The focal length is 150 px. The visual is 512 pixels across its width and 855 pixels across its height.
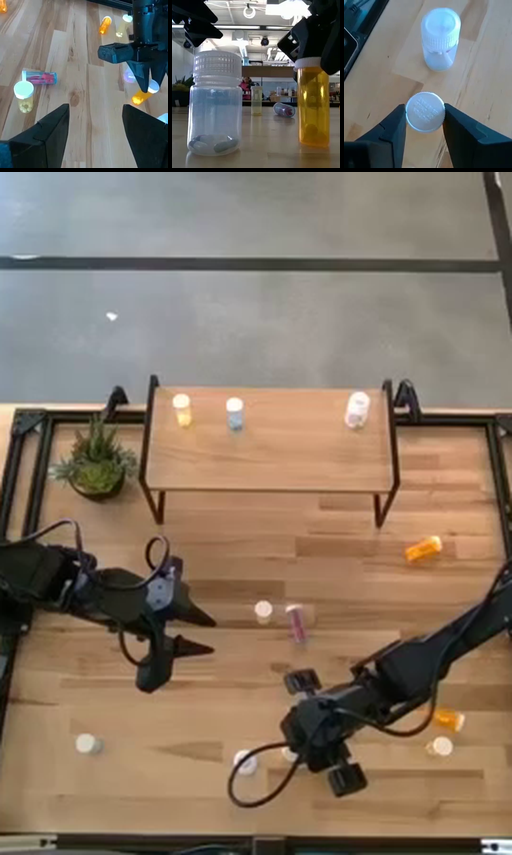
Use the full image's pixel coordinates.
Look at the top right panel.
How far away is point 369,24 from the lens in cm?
20.2

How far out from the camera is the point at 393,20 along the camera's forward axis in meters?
0.204

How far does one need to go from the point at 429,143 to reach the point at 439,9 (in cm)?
12.3

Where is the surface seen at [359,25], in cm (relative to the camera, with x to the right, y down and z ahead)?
(-9.1, -7.8, 19.2)

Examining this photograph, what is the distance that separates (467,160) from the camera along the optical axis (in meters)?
0.070

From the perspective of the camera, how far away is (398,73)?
17.6 cm

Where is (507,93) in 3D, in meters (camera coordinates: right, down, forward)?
(0.080, 0.009, 0.163)

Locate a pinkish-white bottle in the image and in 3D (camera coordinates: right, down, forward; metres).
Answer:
(440, 38), at (0.010, -0.037, 0.124)

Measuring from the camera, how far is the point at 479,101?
16.2 centimetres

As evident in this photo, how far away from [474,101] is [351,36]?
0.153 metres

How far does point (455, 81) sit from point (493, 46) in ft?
0.198

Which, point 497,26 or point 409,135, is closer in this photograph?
point 409,135

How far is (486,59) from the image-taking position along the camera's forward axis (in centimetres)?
17.6

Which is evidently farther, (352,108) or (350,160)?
(352,108)

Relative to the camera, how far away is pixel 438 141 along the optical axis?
0.493 feet

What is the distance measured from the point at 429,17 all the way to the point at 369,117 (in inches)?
4.64

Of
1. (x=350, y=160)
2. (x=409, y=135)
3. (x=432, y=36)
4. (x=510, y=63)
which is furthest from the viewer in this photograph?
(x=510, y=63)

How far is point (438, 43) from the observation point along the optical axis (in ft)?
0.417
